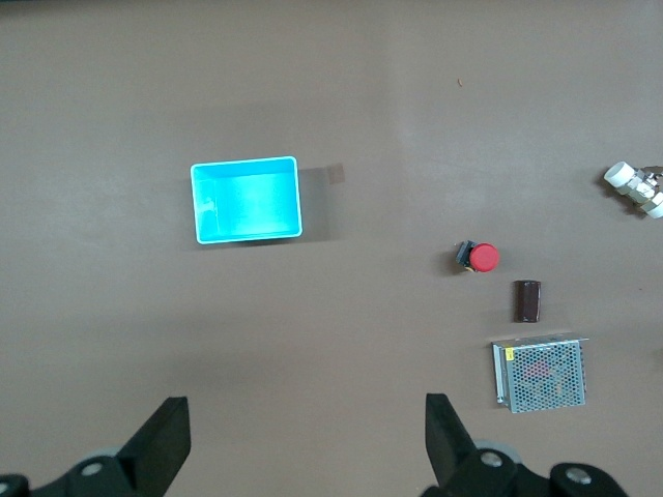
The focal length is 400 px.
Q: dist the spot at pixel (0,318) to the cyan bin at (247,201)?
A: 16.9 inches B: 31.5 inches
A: A
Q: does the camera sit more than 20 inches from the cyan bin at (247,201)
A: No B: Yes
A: B
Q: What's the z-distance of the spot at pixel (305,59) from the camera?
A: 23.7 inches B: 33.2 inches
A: A
